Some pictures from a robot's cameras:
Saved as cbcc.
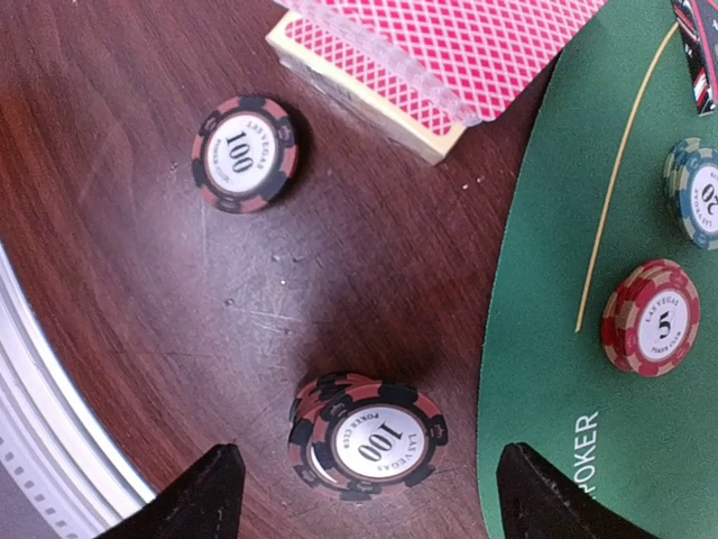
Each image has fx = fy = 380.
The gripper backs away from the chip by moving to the right.
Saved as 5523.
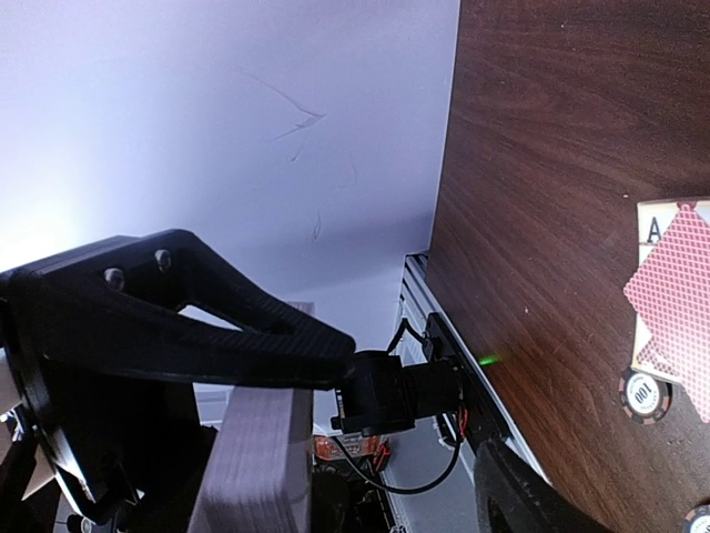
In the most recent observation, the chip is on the right.
